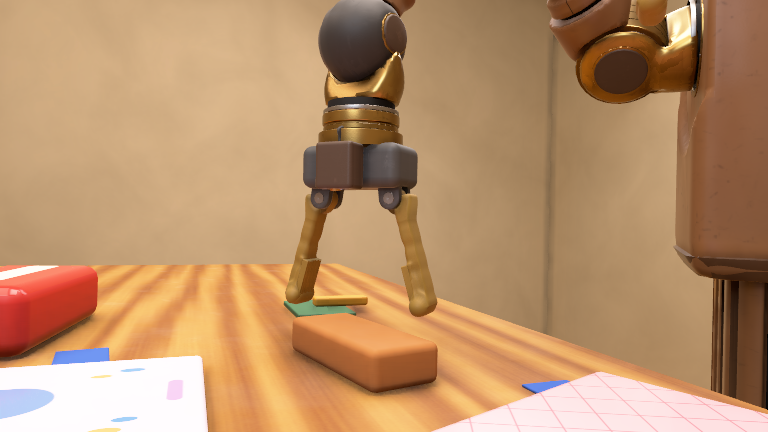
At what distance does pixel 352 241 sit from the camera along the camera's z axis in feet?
8.522

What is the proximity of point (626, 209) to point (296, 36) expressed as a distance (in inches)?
68.96

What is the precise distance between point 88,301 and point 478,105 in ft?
8.416

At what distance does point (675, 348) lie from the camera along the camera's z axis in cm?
220.2

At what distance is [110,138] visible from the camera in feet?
7.314

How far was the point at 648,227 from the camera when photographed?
7.699 feet

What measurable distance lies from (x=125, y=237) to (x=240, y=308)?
1.919m

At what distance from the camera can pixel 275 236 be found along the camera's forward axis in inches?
97.17

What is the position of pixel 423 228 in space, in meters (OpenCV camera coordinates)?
(0.204, 0.065, 2.729)

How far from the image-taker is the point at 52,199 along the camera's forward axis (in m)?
2.157

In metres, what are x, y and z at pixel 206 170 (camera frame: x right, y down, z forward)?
(-0.794, -0.204, 2.362)

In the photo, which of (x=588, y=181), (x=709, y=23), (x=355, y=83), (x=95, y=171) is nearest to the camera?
(x=355, y=83)

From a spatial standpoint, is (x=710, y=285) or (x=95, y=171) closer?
(x=710, y=285)

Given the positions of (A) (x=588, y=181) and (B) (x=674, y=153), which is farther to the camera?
(A) (x=588, y=181)

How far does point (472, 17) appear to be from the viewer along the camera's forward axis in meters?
2.823

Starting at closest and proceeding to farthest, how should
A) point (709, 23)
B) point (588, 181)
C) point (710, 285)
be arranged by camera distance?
point (709, 23) < point (710, 285) < point (588, 181)

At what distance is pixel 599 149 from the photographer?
2.640 meters

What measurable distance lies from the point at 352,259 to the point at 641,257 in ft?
4.376

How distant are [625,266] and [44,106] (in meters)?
2.618

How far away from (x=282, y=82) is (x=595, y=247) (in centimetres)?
173.5

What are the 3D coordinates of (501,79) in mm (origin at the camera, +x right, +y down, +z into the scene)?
(642, -746, 2886)

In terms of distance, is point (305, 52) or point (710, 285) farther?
point (305, 52)

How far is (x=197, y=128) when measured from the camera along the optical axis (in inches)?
92.45
